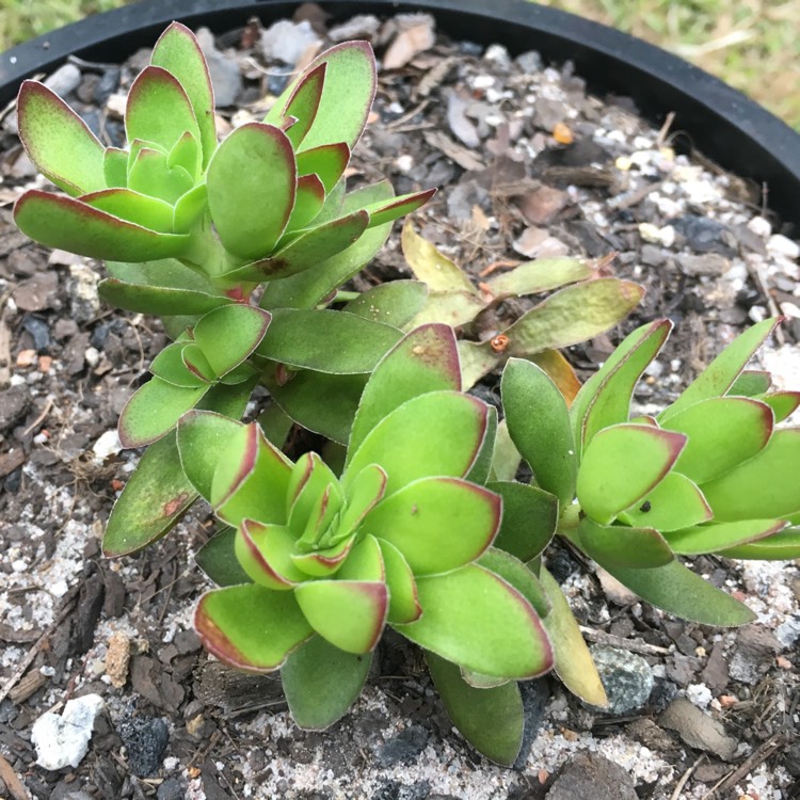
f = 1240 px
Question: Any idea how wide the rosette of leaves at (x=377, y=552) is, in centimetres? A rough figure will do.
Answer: The rosette of leaves at (x=377, y=552) measures 9 centimetres across.

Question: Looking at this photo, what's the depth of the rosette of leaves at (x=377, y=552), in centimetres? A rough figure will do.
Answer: Looking through the camera, the rosette of leaves at (x=377, y=552) is about 24 centimetres away.

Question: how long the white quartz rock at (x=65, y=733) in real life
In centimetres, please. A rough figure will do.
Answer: Measured end to end, the white quartz rock at (x=65, y=733) is approximately 2 centimetres.

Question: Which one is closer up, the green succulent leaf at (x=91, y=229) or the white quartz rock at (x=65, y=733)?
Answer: Depth-wise, of the green succulent leaf at (x=91, y=229) and the white quartz rock at (x=65, y=733), the nearer is the green succulent leaf.

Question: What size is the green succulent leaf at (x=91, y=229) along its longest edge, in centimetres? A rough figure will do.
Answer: The actual length of the green succulent leaf at (x=91, y=229) is close to 3 centimetres.

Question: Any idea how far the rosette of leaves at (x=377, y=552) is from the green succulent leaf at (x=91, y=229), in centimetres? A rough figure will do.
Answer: Between the rosette of leaves at (x=377, y=552) and the green succulent leaf at (x=91, y=229), the distance is 9 centimetres.

